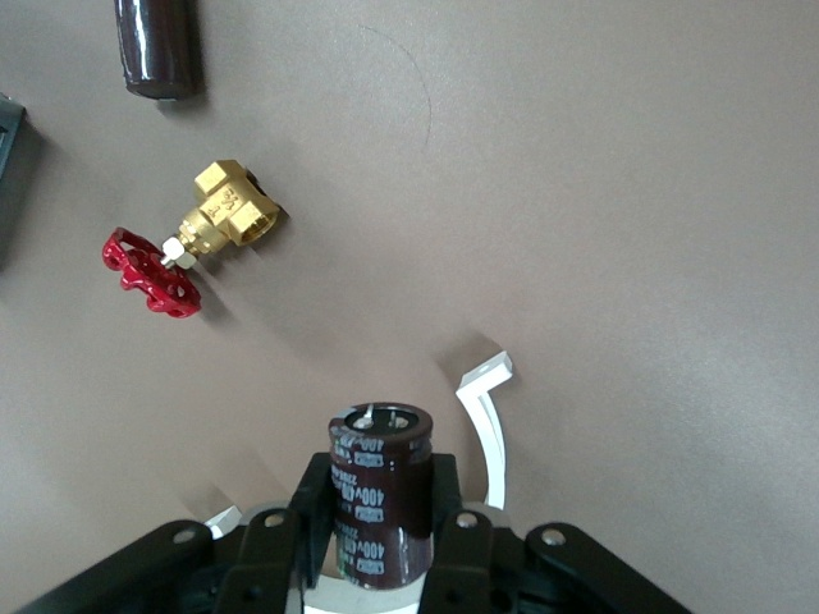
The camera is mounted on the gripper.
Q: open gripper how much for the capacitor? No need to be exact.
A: 0.03m
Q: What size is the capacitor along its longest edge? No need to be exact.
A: 0.05m
